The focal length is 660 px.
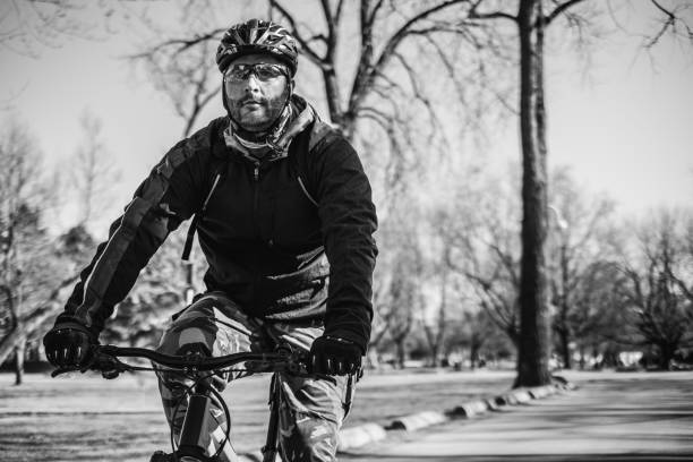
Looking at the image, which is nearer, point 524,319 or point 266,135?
point 266,135

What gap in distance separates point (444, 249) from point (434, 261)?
7.62 metres

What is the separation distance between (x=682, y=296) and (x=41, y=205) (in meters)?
17.7

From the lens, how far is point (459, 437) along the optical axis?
7352 millimetres

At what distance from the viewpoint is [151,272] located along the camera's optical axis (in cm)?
1977

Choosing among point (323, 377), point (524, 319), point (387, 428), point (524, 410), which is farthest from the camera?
point (524, 319)

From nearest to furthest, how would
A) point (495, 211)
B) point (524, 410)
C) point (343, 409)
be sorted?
1. point (343, 409)
2. point (524, 410)
3. point (495, 211)

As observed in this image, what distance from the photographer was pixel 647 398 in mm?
9797

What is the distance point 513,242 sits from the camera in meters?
39.2

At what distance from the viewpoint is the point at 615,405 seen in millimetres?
9375

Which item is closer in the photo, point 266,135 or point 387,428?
point 266,135

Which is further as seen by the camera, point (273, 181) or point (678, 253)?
point (678, 253)

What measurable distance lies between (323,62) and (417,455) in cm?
1037

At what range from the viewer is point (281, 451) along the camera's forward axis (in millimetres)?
2510

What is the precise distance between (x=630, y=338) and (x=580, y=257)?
6454 millimetres

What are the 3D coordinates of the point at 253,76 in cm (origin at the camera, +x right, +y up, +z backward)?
(-40, 65, -280)

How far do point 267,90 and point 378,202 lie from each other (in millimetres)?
13675

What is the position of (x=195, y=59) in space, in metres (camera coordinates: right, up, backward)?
(-3.60, 4.08, -15.74)

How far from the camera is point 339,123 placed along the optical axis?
13984 mm

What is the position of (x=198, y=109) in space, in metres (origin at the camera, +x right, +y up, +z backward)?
(-3.63, 2.99, -16.27)

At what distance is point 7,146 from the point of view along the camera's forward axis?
687 inches

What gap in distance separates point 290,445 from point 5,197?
19002 mm

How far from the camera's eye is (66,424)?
11.2m
